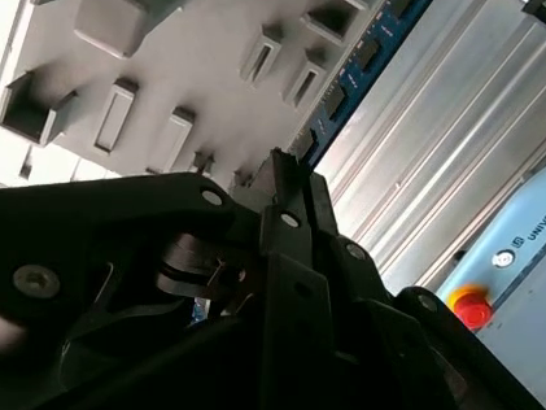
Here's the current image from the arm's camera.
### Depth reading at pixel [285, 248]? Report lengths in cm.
11.5 centimeters

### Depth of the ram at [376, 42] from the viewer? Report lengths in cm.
16.3 centimeters

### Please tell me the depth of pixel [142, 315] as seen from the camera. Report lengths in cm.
10.4 centimeters

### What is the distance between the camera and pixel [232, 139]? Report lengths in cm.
40.7 centimeters

